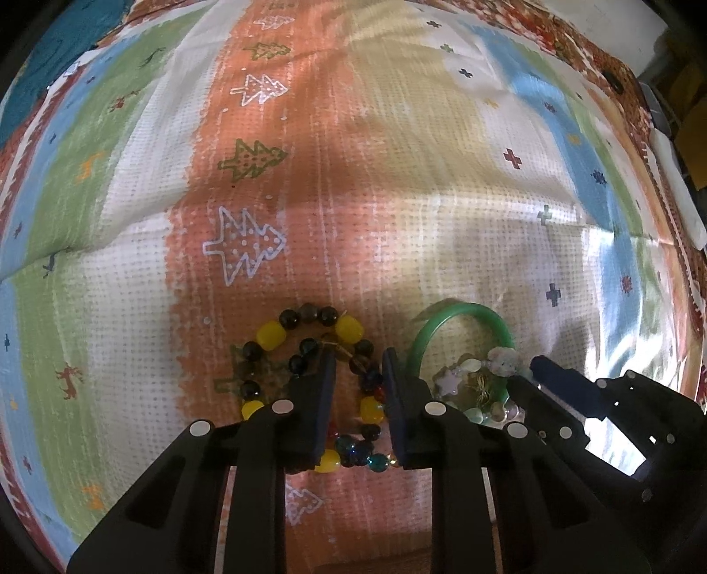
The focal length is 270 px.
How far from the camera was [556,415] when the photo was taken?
0.095m

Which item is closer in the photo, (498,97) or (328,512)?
(328,512)

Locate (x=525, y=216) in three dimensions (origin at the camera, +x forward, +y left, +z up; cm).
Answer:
(15.1, -11.1, 5.0)

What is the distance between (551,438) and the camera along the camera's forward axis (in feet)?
0.288

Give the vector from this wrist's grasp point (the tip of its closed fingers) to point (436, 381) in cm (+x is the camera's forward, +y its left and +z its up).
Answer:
(0.3, -4.1, -1.3)

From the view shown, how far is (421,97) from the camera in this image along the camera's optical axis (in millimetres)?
168

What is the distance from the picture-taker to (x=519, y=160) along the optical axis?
17.2cm

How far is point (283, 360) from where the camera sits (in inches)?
4.85

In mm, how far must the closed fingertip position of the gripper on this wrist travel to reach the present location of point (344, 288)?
37

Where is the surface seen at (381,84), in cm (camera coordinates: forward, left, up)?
(16.6, -1.8, 16.1)

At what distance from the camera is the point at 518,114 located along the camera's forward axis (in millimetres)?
189

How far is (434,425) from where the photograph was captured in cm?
7.0

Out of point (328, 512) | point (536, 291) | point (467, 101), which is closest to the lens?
point (328, 512)

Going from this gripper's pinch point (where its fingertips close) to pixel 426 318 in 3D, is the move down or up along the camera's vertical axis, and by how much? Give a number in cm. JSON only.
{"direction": "up", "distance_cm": 2.1}

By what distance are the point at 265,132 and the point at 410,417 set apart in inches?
6.78

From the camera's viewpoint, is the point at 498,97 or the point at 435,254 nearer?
the point at 435,254

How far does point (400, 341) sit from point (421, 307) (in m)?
0.021

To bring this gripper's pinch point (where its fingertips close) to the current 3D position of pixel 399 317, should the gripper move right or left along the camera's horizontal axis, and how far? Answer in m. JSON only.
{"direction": "right", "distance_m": 0.021}

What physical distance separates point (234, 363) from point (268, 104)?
166mm

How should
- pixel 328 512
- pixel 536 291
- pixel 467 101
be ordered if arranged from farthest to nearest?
pixel 467 101 > pixel 536 291 > pixel 328 512

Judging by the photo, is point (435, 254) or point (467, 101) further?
point (467, 101)

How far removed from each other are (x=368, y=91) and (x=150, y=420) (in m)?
0.251

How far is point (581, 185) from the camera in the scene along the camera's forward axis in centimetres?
18.6

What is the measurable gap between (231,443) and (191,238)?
99mm

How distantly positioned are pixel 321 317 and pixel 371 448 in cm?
6.8

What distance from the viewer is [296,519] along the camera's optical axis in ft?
0.342

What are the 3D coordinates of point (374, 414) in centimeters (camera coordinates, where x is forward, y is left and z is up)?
(12.1, -0.8, -5.9)
